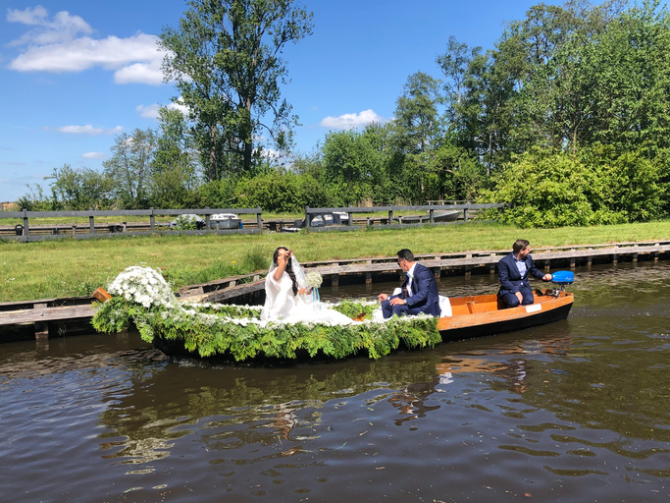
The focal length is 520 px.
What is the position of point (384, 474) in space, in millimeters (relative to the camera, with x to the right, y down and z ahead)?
(457, 2070, 4875)

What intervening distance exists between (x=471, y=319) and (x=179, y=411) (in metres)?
5.37

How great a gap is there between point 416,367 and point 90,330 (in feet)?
22.0

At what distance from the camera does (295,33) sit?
46.9 meters

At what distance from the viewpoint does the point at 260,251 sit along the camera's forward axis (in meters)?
17.1

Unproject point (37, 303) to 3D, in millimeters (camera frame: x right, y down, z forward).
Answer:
(-5744, 995, 10053)

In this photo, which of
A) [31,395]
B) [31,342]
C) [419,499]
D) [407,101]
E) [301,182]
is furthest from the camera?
[407,101]

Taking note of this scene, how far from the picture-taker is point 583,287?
14912 millimetres

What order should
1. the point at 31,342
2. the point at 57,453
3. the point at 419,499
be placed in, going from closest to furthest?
the point at 419,499, the point at 57,453, the point at 31,342

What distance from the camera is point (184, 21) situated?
145ft

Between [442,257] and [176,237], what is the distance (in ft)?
37.4

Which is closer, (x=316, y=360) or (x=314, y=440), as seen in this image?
(x=314, y=440)

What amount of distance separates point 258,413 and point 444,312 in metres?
4.90

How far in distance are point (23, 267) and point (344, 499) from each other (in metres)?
12.7

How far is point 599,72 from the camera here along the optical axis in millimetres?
35246

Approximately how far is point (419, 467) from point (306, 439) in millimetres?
1269

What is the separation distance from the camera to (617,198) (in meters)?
31.7

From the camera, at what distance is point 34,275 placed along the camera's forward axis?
1267cm

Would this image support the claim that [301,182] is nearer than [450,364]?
No

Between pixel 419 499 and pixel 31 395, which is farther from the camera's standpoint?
pixel 31 395

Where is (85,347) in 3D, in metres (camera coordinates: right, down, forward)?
(-4.60, 1.76, 9.60)

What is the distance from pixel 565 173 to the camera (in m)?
29.4

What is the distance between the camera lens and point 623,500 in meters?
4.43
